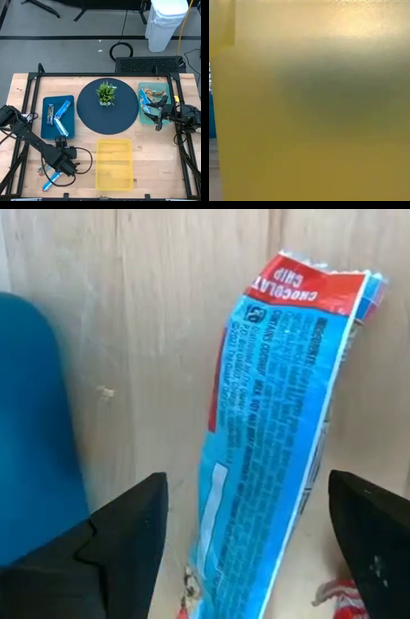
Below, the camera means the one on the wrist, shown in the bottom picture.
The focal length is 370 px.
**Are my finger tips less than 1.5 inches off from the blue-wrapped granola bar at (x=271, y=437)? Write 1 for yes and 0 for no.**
1

